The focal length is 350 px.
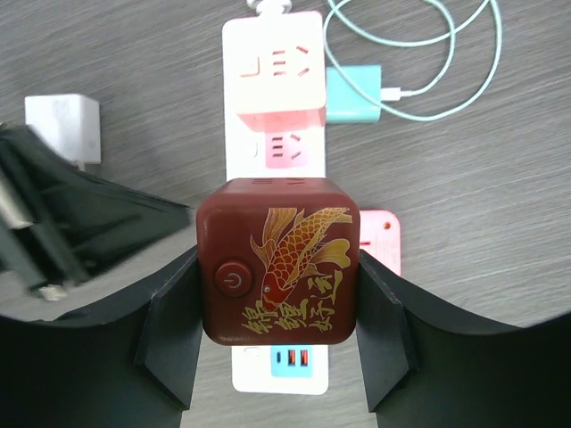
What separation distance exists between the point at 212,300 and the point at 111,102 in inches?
10.78

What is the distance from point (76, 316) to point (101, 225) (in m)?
0.17

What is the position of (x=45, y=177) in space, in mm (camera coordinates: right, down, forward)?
(-140, -21, 201)

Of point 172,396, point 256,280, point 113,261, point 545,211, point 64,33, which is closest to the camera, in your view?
point 172,396

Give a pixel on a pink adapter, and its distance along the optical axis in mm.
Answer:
(281,116), 222 mm

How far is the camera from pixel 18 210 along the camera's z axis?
18.7 centimetres

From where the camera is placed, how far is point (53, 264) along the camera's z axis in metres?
0.21

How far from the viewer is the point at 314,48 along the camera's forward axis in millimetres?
208

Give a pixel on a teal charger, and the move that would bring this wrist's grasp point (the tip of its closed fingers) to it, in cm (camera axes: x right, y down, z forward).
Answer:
(354, 94), offset (5.4, -10.9, 11.5)

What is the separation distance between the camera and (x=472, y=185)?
28.4 centimetres

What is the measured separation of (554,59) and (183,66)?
0.31 metres

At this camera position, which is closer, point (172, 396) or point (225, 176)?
point (172, 396)

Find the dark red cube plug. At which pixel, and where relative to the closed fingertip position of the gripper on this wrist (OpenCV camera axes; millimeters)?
(278,272), offset (0, 2, -30)

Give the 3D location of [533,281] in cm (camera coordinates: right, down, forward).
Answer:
(20.1, 5.5, 28.1)

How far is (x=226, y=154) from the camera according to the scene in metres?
0.28

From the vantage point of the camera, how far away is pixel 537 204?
27.9 centimetres

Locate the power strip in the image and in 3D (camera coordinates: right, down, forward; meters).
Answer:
(272, 53), at (-0.009, -0.097, 0.210)

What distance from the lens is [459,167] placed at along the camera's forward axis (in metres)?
0.28

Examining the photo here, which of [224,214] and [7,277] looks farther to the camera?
[7,277]

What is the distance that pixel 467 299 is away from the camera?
0.29 metres
